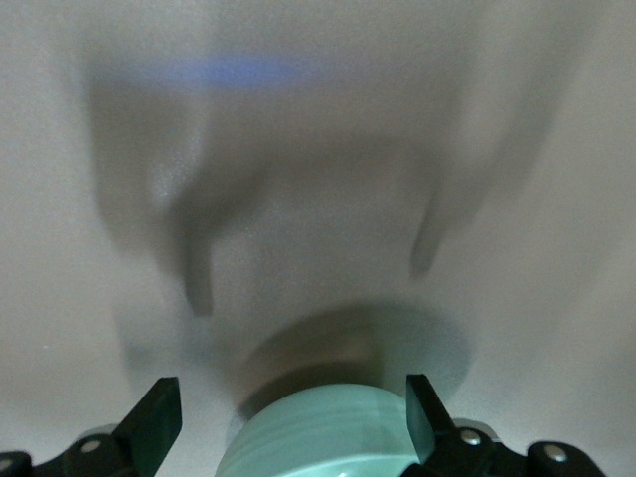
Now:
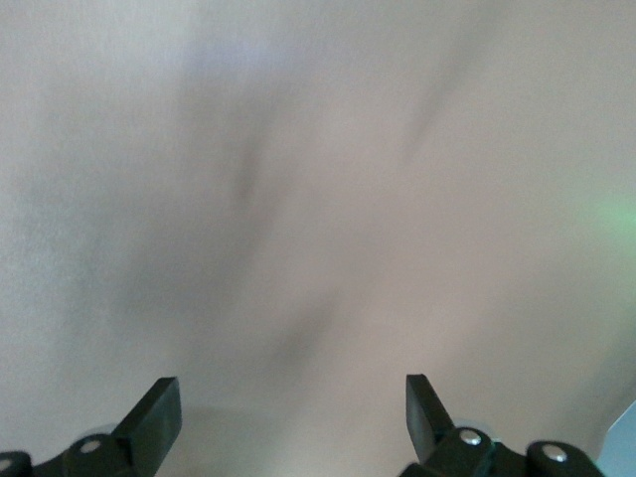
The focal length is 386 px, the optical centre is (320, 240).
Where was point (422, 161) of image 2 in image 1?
out of view
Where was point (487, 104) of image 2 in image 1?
out of view
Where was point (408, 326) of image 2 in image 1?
out of view
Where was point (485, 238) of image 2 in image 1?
out of view
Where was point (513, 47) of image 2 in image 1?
out of view
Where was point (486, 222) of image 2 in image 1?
out of view
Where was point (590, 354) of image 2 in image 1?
out of view
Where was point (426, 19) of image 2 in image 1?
out of view
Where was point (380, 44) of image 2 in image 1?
out of view
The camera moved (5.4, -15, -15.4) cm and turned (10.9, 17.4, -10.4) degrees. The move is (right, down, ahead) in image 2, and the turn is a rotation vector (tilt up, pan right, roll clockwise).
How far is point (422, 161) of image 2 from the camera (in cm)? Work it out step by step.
In image 1: out of view, so can't triangulate
Depth by eye: about 24.7 cm
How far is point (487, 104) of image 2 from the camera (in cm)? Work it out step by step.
In image 1: out of view, so can't triangulate
Depth by eye: about 24.4 cm
